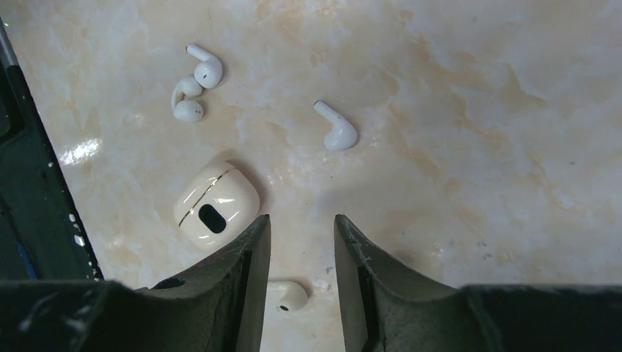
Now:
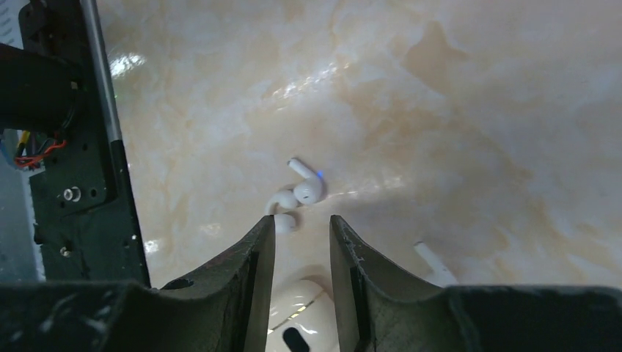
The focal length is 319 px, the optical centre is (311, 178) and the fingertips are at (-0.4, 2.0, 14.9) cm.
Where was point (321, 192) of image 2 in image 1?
[222, 72]
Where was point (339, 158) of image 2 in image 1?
[237, 37]
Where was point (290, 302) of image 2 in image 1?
[205, 179]
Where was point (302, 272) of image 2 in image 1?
[217, 158]
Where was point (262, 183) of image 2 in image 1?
[166, 78]
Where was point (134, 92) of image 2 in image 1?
[21, 8]
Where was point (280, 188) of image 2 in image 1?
[183, 77]
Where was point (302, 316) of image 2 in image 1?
[215, 189]
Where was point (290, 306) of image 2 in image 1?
[205, 181]
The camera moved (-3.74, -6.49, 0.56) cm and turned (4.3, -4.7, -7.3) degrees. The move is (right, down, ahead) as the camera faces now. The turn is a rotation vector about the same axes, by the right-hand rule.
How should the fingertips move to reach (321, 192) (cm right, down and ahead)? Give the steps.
Same point in image 1: (222, 72)
Lens distortion: small
Corrected for the turn = (222, 72) rotated by (-4.3, 4.7, 7.3) degrees = (263, 91)
Disparity in y = 91 - 192 = -101 px
Pixels from centre = 91 - 178 = -87 px
Depth = (focal length * move down - pixels from centre * move ahead) / disparity = (319 * (-6.49) - (-87) * 0.56) / (-101) = (-2070.31 - (-48.72)) / (-101) = -2021.59 / (-101) = 20.0 cm
Right of the camera = (x - centre x) * depth / focal length = (321 - 311) * 20.0 / 319 = 0.6 cm
Down from the camera = (y - centre y) * depth / focal length = (192 - 178) * 20.0 / 319 = 0.9 cm
Offset = (right, down, depth) - fingertips = (0.6, 0.9, 20.0) - (-0.4, 2.0, 14.9) = (1.0, -1.1, 5.1) cm
Between the fingers? no
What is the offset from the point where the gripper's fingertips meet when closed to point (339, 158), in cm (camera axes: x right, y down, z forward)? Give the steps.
Same point in image 1: (237, 37)
Lens distortion: small
Corrected for the turn = (237, 37) rotated by (-4.3, 4.7, 7.3) degrees = (282, 60)
Disparity in y = 60 - 158 = -98 px
Pixels from centre = 60 - 178 = -118 px
Depth = (focal length * move down - pixels from centre * move ahead) / disparity = (319 * (-6.49) - (-118) * 0.56) / (-98) = (-2070.31 - (-66.08)) / (-98) = -2004.23 / (-98) = 20.5 cm
Right of the camera = (x - centre x) * depth / focal length = (339 - 311) * 20.5 / 319 = 1.8 cm
Down from the camera = (y - centre y) * depth / focal length = (158 - 178) * 20.5 / 319 = -1.3 cm
Offset = (right, down, depth) - fingertips = (1.8, -1.3, 20.5) - (-0.4, 2.0, 14.9) = (2.2, -3.3, 5.6) cm
Between the fingers? no
